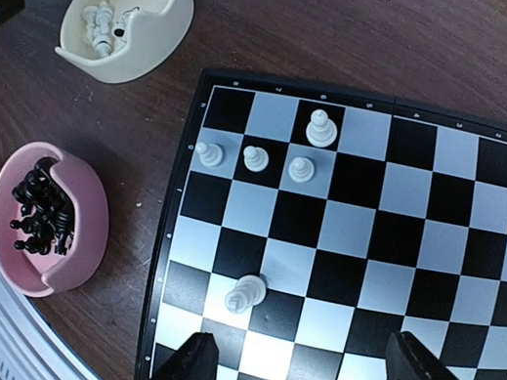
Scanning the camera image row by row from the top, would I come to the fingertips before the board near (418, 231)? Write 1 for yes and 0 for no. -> 0
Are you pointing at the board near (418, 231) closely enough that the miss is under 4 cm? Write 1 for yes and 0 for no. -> 0
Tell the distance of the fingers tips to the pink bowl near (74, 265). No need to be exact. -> 19 cm
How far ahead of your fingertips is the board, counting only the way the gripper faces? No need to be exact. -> 11 cm
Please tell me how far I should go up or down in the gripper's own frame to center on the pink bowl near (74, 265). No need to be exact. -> down by 5 cm
